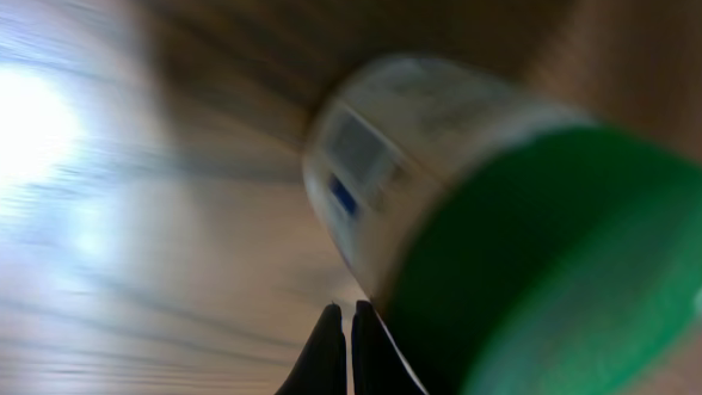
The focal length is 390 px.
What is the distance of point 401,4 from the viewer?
112 millimetres

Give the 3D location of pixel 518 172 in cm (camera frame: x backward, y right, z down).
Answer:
(-7.3, 3.1, -0.5)

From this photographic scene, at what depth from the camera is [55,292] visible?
11.3 centimetres

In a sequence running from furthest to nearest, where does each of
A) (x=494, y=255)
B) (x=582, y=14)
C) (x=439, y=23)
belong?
(x=582, y=14) → (x=439, y=23) → (x=494, y=255)

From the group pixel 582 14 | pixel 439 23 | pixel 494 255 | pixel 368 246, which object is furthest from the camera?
pixel 582 14

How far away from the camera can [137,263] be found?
4.68 inches

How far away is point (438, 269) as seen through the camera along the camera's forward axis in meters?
0.074

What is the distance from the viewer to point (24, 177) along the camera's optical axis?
0.310 ft

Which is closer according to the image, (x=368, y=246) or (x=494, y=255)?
(x=494, y=255)

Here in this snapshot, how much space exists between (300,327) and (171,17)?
124 millimetres

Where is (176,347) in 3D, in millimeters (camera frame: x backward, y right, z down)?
(-141, -65, 56)

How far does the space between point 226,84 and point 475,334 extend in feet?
0.280

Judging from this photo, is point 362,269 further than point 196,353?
No

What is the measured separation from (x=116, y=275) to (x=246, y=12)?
87mm

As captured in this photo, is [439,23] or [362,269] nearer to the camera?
[362,269]

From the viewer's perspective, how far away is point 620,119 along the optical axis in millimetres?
180

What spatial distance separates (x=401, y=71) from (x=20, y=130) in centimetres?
9.8

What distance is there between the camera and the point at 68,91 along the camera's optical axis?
0.090 metres

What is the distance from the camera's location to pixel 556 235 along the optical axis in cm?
6.6

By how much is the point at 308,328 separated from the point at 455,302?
0.108 m

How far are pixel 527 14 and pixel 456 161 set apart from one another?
0.084m

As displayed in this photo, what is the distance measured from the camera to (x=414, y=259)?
77 mm

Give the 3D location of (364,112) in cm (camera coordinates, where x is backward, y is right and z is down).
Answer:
(-10.3, 0.4, -2.3)
